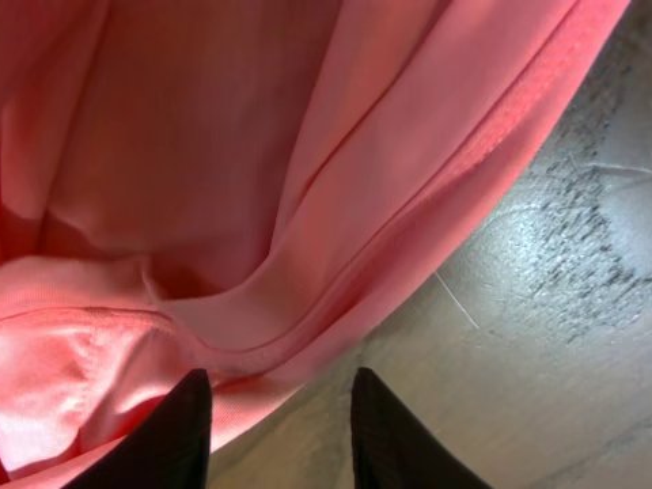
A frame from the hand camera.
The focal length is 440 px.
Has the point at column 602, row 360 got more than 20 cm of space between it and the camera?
No
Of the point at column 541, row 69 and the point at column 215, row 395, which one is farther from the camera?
The point at column 215, row 395
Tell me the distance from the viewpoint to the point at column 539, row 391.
10.8 cm
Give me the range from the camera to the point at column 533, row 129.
7.9 cm
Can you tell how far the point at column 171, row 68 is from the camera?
8.3 cm
